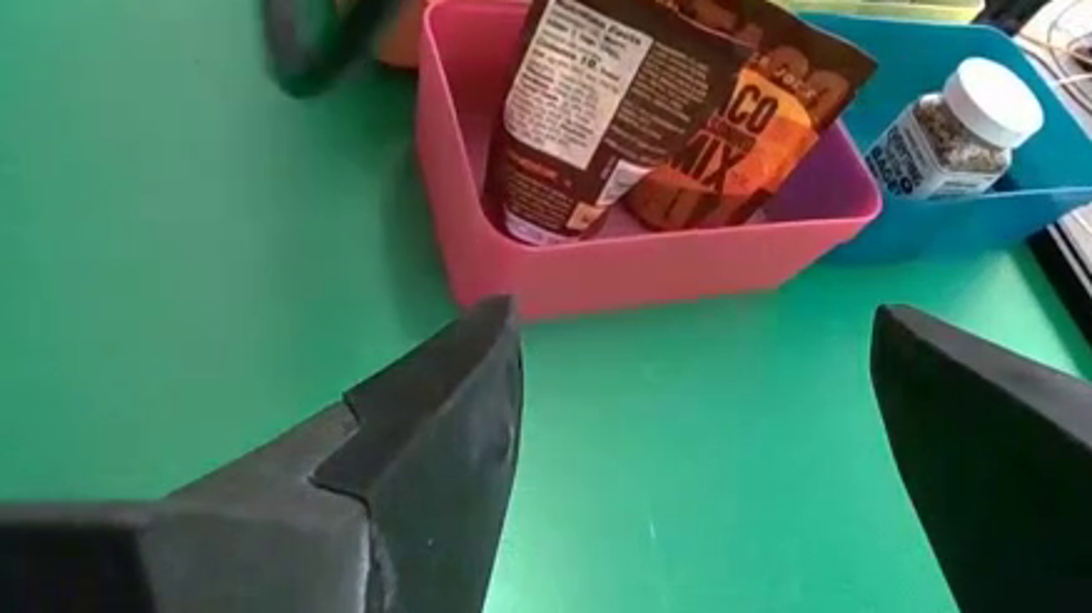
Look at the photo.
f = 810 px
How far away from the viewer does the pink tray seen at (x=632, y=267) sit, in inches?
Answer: About 12.3 inches from the camera.
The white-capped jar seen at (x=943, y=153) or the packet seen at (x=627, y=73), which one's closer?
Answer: Looks like the packet.
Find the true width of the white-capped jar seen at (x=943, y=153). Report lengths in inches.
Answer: Somewhere near 2.1 inches.
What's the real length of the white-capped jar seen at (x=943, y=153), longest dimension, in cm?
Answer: 7.5 centimetres, roughly.
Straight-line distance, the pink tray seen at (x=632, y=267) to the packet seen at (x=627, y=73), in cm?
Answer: My estimate is 7.4 centimetres.
